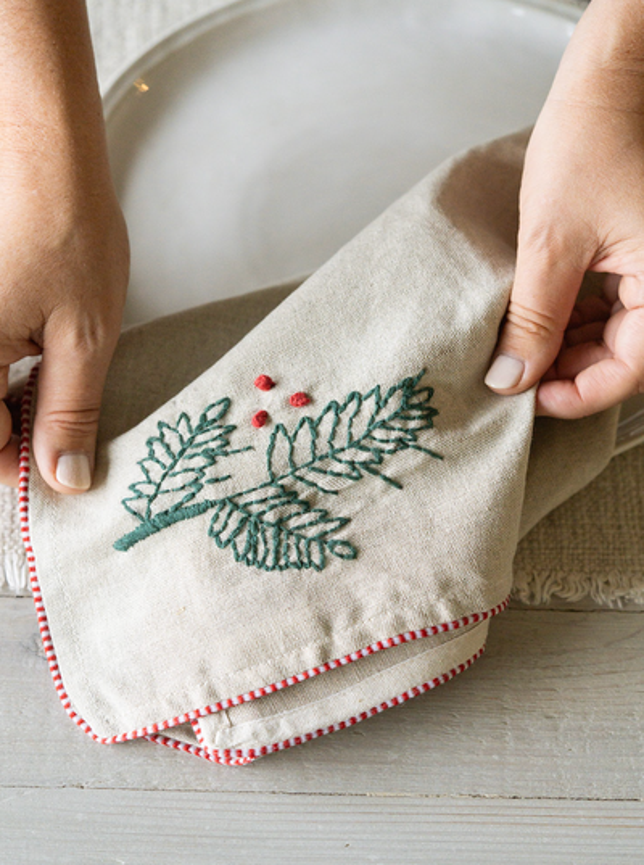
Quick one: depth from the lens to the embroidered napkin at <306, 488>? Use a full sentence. Relative to the camera, the embroidered napkin at <306, 488> sits at a depth of 38.9 cm.
